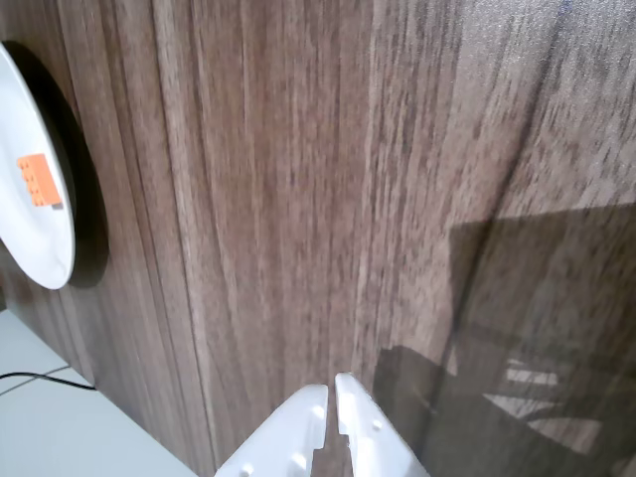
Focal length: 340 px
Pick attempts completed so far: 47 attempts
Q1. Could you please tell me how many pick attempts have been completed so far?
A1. So far, 47 pick attempts have been completed.

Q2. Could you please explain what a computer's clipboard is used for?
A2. A clipboard temporarily holds copied or cut data so that it can be pasted somewhere else.

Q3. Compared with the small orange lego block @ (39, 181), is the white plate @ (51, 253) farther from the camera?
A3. yes

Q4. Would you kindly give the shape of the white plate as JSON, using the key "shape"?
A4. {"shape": "round"}

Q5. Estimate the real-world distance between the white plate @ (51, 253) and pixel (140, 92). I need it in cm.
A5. 18.5 centimetres

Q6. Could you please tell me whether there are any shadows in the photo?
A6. Yes, there are shadows on the wood-grain surface.

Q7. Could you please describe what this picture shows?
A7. The picture shows a brown wood-grain surface with an orange toy brick on a white plate at the left, a white gripper at the bottom, and dark shadows at the lower right.

